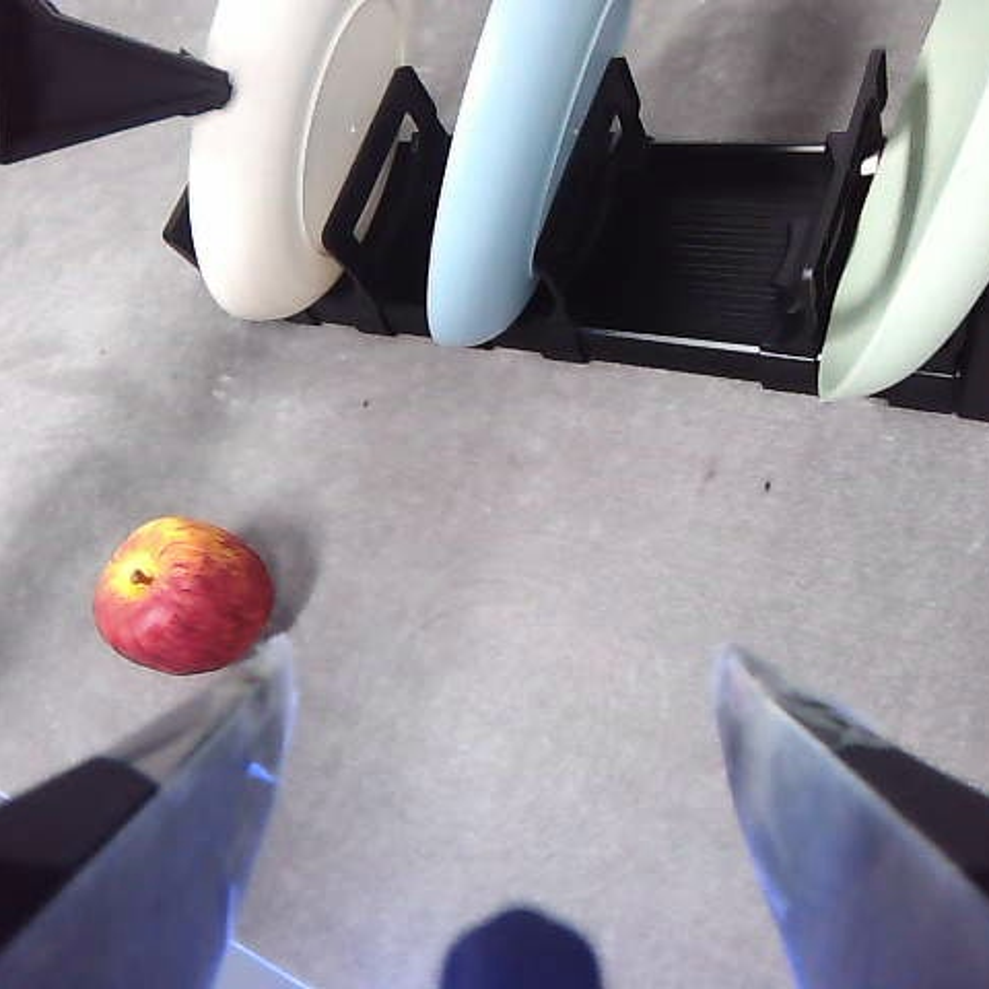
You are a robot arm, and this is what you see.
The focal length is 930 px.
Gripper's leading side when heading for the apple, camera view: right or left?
left

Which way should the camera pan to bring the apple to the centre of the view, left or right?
left

